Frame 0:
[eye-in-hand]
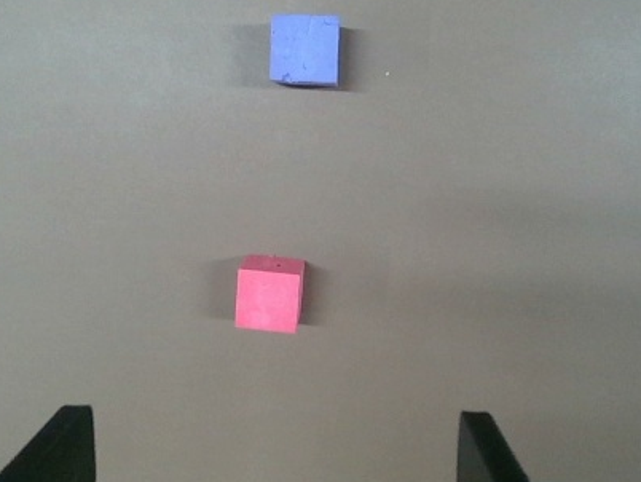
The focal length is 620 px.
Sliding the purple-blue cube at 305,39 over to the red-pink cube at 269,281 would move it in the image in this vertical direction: down.
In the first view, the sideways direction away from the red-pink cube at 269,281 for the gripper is right.
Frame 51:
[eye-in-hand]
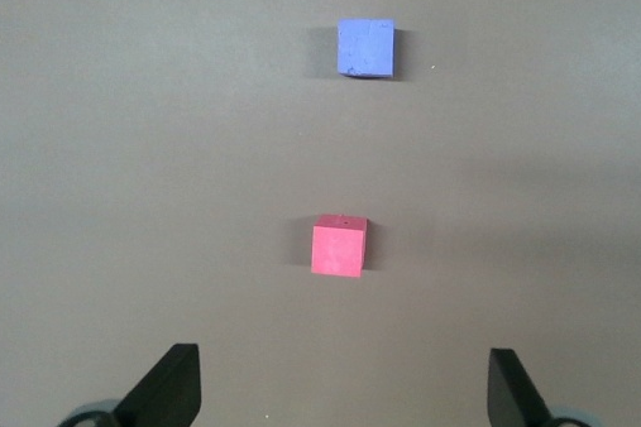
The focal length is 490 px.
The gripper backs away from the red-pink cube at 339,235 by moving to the right.
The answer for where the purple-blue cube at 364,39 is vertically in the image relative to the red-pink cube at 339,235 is up.
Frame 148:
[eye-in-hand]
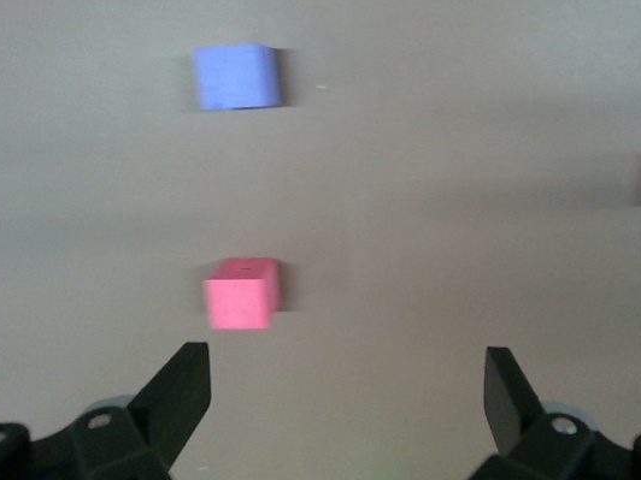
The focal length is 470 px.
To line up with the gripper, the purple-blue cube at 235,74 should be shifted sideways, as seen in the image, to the right.
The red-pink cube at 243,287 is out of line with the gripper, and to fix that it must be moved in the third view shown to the right.
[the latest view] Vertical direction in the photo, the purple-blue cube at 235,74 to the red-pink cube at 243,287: down.
